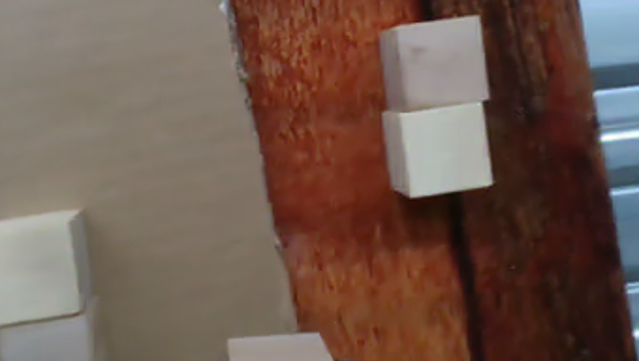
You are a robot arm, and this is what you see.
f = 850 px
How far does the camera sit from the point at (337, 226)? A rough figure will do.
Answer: Roughly 325 millimetres
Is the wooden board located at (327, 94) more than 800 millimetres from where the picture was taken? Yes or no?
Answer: No
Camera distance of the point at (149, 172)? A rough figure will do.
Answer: Roughly 306 millimetres
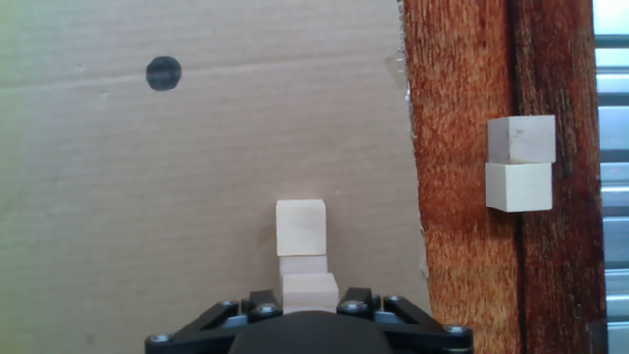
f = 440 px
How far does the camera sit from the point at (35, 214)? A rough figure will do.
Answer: Roughly 285 millimetres
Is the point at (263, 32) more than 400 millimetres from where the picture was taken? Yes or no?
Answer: No
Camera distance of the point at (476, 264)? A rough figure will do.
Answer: Roughly 312 millimetres
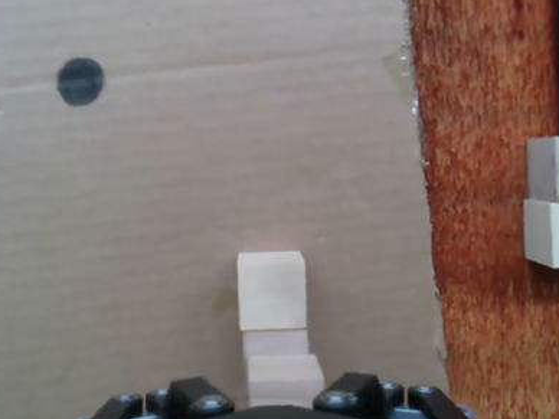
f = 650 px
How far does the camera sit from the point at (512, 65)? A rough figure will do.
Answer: Roughly 321 millimetres
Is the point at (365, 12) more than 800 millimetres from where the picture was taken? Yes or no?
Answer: No
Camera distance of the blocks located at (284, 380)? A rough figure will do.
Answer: Roughly 285 millimetres
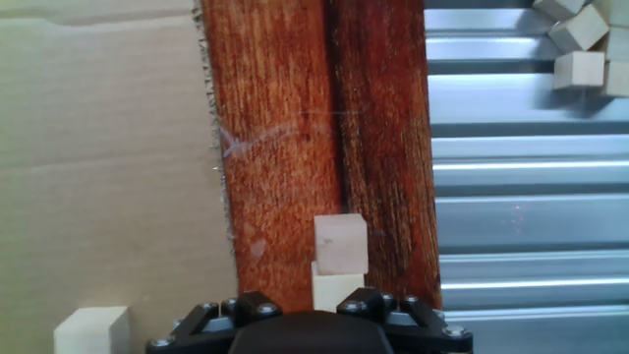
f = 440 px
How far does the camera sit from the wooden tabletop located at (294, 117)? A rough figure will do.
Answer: Roughly 279 millimetres
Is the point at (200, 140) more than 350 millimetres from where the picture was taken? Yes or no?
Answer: No
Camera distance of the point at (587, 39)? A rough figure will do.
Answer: Roughly 266 millimetres
